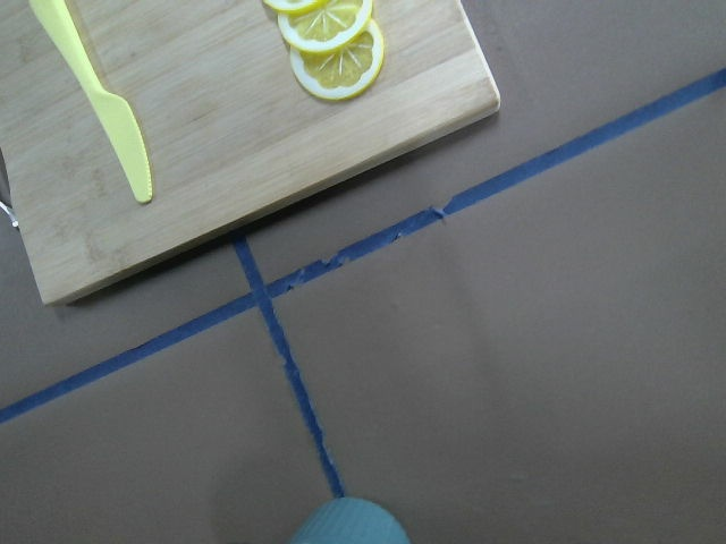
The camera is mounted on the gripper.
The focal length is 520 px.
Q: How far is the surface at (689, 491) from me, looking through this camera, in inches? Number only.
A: 11.6
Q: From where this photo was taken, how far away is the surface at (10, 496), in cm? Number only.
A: 38.3
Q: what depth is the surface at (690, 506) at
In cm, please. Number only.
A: 29.5
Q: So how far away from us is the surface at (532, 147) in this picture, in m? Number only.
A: 0.318
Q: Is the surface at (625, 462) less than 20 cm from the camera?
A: No
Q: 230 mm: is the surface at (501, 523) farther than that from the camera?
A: Yes
